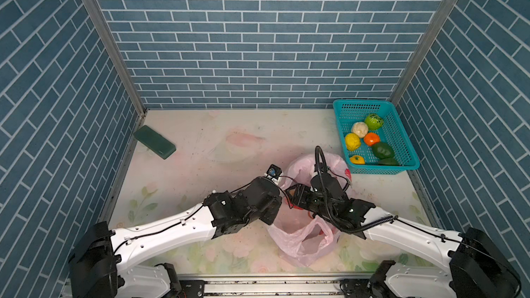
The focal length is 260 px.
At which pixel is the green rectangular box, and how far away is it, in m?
(152, 141), 1.121 m
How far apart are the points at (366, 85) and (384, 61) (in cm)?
13.1
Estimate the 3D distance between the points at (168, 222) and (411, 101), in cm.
109.2
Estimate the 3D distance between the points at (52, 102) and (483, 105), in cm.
123.4
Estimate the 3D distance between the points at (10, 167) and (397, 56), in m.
1.300
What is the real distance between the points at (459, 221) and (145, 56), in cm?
128.6
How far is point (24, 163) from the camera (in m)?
0.629
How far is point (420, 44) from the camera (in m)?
1.006
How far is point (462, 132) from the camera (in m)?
0.837
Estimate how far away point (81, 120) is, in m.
0.850
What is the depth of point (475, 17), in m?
0.793
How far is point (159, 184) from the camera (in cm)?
99.1
